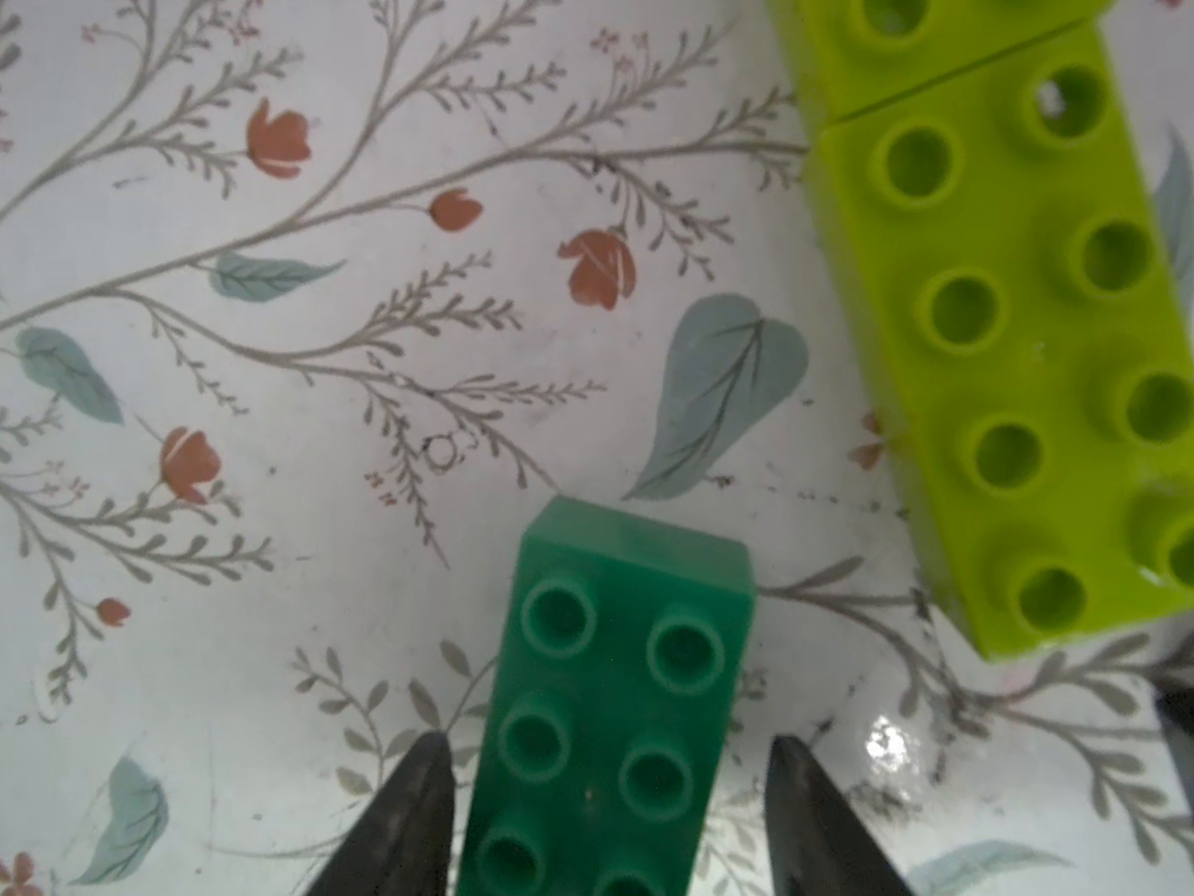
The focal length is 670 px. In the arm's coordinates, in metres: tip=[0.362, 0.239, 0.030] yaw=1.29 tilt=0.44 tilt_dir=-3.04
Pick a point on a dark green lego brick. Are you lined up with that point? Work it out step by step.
Dark green lego brick: at (633, 600)
Where the gripper would land: (613, 778)
Error right in the picture ≈ 0.004 m
Error up in the picture ≈ 0.027 m
Picture right, in the arm's axes = (cos(yaw), sin(yaw)) = (cos(1.29), sin(1.29)) = (0.277, 0.961)
Picture up, in the arm's axes = (-sin(yaw), cos(yaw)) = (-0.961, 0.277)
Move = error right · picture right + error up · picture up = 0.004 · (0.277, 0.961) + 0.027 · (-0.961, 0.277) = (-0.025, 0.011) m
Goal = tip + move = (0.362, 0.239) + (-0.025, 0.011) = (0.337, 0.250) m
Distance to move = √((-0.025)² + 0.011²) = 0.027 m
Lined up (within 0.02 m)? 0.027 ≥ 0.02, so no
